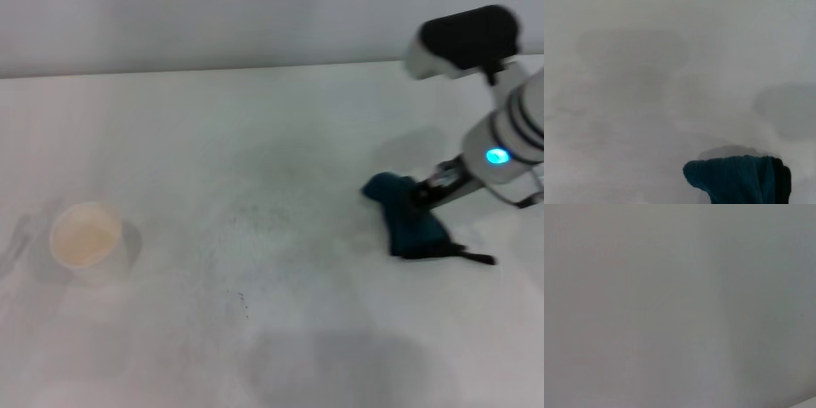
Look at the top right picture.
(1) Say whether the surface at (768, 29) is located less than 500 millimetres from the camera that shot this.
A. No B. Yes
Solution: B
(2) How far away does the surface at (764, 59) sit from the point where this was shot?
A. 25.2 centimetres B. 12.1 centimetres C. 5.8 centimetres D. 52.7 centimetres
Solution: A
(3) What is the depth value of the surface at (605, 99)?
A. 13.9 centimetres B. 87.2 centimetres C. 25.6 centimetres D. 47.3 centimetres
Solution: C
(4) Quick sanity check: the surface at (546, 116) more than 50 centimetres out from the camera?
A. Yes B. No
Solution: B
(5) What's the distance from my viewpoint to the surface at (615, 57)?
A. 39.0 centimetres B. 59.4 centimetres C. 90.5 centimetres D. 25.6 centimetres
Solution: D
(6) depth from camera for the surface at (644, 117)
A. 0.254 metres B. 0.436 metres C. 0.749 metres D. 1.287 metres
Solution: A
